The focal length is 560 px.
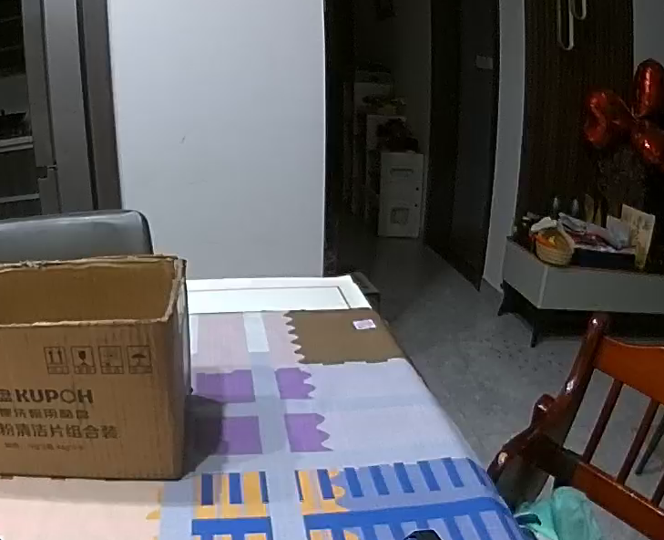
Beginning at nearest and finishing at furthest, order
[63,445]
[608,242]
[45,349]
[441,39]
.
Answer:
[45,349] < [63,445] < [608,242] < [441,39]

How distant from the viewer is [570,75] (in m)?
2.413

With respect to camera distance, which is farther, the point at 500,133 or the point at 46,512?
the point at 500,133

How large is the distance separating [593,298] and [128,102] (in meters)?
2.057

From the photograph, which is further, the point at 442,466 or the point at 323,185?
the point at 323,185

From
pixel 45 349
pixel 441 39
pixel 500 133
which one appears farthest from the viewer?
pixel 441 39

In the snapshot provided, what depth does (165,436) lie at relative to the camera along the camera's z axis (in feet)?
1.345

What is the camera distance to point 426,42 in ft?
11.439

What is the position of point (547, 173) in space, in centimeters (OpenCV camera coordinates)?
(105.8, -49.2, 257.6)

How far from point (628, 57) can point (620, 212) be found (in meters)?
0.792

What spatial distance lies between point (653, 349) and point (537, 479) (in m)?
0.227

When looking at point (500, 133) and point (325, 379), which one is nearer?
point (325, 379)

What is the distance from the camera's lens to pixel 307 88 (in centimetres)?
155.4

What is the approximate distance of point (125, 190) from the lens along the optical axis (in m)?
1.536

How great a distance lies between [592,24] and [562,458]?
7.892 feet

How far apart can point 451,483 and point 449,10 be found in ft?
11.342

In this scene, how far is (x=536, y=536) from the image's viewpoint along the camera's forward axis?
1.830 feet

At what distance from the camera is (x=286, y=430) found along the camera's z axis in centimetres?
51.4

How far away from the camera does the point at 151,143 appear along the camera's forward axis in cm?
151.1

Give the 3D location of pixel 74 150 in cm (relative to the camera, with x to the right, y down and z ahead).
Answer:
(-79.0, -40.8, 163.1)

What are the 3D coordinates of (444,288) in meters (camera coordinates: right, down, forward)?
(0.615, 0.086, 3.025)

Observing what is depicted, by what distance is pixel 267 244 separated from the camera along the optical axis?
1.682m

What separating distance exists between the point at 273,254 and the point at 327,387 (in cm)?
112.7
